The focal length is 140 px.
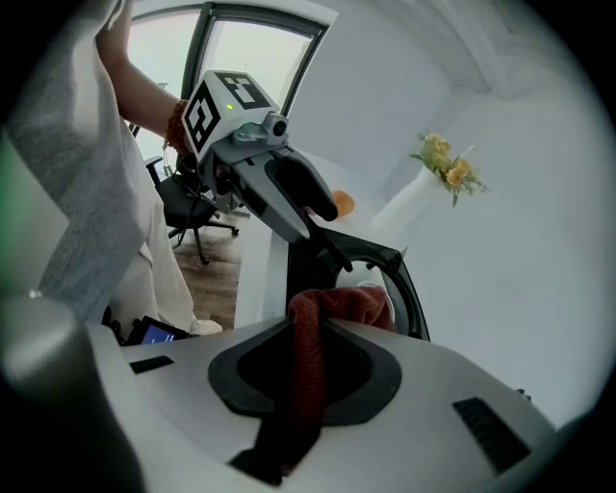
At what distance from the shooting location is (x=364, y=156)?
108.1 cm

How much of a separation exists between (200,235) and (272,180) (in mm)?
1383

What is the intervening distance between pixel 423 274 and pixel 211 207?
1.148 metres

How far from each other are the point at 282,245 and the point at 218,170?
0.103 metres

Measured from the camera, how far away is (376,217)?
1.566 feet

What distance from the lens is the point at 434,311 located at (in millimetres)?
344

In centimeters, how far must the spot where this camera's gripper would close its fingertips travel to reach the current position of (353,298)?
4.7

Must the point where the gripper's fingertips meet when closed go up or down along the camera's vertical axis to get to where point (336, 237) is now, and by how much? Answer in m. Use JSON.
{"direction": "up", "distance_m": 0.065}

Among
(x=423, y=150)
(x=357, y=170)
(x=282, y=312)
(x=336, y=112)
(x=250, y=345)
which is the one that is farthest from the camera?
(x=357, y=170)

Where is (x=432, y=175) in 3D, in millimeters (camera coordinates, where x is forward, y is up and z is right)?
(297, 189, 341)

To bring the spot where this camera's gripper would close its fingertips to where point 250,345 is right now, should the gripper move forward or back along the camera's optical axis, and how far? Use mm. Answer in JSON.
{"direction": "back", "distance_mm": 42}

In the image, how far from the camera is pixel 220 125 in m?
0.089

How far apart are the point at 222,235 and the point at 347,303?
1.405 m

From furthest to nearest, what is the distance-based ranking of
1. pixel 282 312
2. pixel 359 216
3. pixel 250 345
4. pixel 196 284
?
1. pixel 196 284
2. pixel 359 216
3. pixel 282 312
4. pixel 250 345

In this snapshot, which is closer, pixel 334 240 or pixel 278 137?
pixel 278 137

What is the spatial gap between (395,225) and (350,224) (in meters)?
0.162

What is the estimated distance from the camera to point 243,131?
11.0cm

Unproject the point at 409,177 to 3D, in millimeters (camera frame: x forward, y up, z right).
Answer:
(970, 549, 834)

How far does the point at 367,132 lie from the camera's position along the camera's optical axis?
3.014 feet

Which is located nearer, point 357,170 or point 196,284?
point 196,284

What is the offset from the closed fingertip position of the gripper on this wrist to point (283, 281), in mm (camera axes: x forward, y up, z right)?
(31, 18, -15)

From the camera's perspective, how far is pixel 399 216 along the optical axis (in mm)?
405

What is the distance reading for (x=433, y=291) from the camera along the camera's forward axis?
40.8cm

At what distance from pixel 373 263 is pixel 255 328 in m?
0.180

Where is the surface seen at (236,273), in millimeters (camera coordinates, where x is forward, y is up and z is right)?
(1109, -232, -571)

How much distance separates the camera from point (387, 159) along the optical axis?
3.597 ft

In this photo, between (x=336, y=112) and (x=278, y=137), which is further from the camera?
(x=336, y=112)
